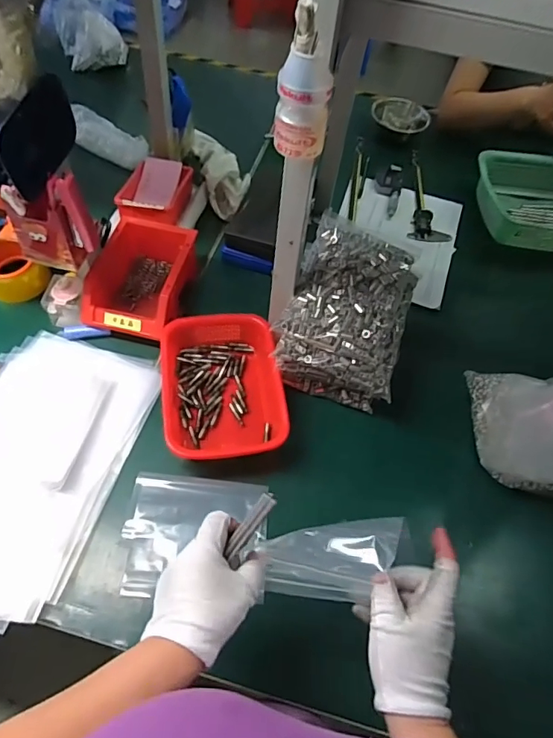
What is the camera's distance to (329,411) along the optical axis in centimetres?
69.9

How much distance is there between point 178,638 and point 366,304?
17.19 inches

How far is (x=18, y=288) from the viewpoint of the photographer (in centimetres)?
75.4

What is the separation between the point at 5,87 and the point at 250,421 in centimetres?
45.6

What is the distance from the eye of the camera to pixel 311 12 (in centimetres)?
34.8

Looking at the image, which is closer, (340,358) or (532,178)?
(340,358)

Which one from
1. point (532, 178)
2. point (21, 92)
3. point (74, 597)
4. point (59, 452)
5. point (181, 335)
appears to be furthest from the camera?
point (532, 178)

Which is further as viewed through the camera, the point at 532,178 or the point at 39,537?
the point at 532,178

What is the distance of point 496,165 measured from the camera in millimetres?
937

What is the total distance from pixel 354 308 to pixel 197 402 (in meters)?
0.249

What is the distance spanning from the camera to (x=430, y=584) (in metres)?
0.415

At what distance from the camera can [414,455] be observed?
71.9cm

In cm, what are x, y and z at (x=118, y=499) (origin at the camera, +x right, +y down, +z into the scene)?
(-19.4, 16.1, 59.5)

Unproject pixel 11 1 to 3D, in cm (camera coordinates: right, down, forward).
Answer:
(-24.0, -33.2, 43.9)

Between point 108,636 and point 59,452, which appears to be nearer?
point 108,636

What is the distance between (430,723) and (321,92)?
1.612 ft

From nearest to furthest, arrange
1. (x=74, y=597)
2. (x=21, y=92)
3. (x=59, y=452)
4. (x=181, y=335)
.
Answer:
(x=21, y=92)
(x=74, y=597)
(x=59, y=452)
(x=181, y=335)

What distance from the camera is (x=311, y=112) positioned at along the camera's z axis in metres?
0.410

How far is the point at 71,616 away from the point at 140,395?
275mm

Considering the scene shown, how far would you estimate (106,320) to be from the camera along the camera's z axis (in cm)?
70.1

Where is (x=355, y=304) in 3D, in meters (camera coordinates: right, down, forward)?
(0.102, -0.084, 0.631)

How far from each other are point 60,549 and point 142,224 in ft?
1.572

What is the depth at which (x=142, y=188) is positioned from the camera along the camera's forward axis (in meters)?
0.848
